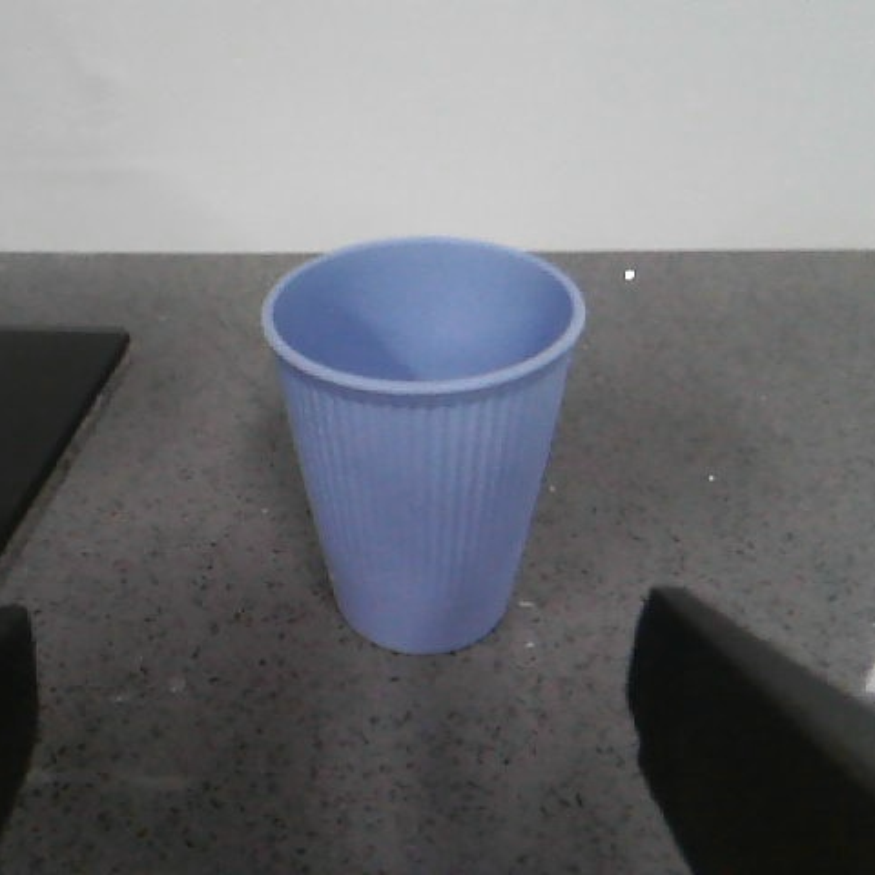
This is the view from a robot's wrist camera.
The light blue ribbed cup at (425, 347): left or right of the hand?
right
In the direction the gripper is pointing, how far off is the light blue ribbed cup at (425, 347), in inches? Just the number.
6.7
